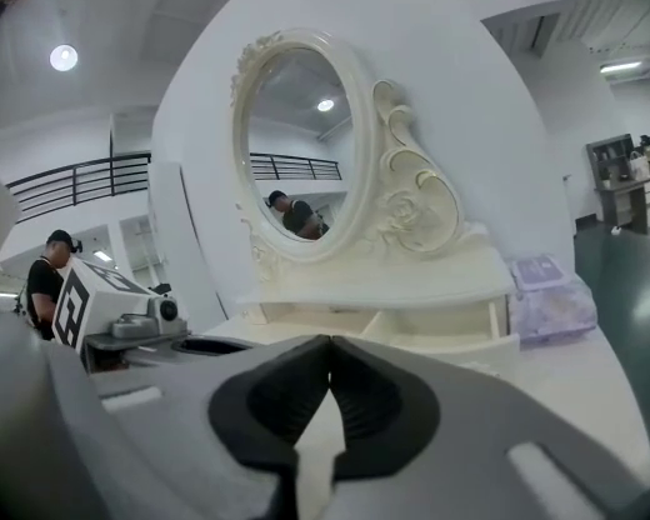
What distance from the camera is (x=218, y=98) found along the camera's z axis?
0.61m

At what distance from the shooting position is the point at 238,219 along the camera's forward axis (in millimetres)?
745

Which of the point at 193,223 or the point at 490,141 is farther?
the point at 193,223

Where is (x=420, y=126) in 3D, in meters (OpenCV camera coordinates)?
(0.164, -0.227, 0.255)

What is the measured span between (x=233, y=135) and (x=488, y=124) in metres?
0.72

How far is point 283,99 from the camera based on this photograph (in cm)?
42.3

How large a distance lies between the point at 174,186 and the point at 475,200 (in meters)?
1.68

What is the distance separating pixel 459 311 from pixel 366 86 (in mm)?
385

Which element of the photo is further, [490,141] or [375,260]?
[375,260]

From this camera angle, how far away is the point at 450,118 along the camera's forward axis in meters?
0.22

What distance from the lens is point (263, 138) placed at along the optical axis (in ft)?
1.72

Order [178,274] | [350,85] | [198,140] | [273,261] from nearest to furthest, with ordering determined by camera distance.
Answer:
[350,85] < [273,261] < [198,140] < [178,274]

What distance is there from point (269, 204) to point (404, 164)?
45.3cm

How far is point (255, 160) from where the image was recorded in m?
0.57

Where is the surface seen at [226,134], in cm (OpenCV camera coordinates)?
(-36.1, -44.7, 55.3)

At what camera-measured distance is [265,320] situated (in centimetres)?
55.0

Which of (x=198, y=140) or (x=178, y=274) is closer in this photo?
(x=198, y=140)

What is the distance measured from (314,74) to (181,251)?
1340 mm

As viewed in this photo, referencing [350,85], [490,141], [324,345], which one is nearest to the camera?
[324,345]

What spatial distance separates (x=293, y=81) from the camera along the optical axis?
1.242ft

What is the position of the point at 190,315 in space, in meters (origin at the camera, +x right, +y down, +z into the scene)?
(-0.936, 0.402, 1.151)

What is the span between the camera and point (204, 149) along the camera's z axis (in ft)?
2.66

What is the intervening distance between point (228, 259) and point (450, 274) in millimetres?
1004
